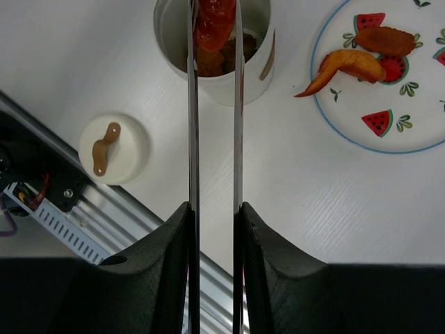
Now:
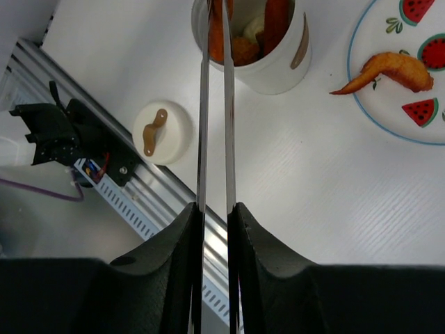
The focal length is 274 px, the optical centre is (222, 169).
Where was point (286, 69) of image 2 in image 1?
[255, 81]
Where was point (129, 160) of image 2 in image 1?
[75, 181]
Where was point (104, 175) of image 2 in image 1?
[43, 200]
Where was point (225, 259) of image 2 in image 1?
hidden
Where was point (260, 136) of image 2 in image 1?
[224, 149]
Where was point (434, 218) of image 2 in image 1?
[394, 222]
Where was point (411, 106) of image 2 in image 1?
[369, 117]
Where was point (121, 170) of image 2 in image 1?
[65, 193]
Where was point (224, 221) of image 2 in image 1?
hidden
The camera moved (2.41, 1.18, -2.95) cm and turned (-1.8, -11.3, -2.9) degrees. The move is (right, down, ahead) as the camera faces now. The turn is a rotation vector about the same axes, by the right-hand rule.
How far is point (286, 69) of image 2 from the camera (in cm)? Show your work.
Same point in image 1: (255, 81)
Lens distortion: small
Corrected for the turn = (255, 81) rotated by (1.8, 11.3, 2.9) degrees = (318, 70)
Parallax in x = 318 − 286 = 32 px
Pixels from centre = 318 − 222 = 96 px
Depth = (focal length × move right − pixels from centre × move ahead) / parallax = (274 × 2.41 − 96 × (-2.95)) / 32 = (660.34 − (-283.2)) / 32 = 943.54 / 32 = 29.5 cm
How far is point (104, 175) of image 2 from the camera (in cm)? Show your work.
Same point in image 1: (43, 200)
Lens distortion: small
Corrected for the turn = (43, 200) rotated by (1.8, 11.3, 2.9) degrees = (111, 182)
Parallax in x = 111 − 104 = 7 px, too small to triangulate
Depth by eye ≈ 52.5 cm
